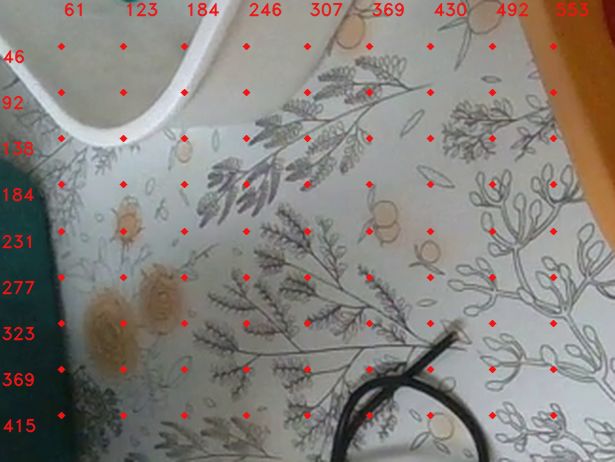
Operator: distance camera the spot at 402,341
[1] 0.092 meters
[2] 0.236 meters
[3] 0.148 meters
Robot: [2]
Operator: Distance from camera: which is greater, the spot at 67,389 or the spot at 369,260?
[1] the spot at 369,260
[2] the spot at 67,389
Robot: [2]
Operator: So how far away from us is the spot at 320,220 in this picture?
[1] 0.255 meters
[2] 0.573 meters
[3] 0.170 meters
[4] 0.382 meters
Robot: [1]
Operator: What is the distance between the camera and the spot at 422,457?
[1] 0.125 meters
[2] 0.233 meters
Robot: [2]
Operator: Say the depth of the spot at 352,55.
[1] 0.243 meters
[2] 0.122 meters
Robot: [1]
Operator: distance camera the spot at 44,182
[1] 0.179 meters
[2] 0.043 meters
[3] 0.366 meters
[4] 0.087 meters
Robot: [3]
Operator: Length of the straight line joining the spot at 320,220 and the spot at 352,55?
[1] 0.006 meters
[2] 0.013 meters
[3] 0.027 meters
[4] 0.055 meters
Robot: [4]
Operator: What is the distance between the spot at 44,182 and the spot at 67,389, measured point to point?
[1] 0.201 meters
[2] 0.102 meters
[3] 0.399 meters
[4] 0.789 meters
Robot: [2]
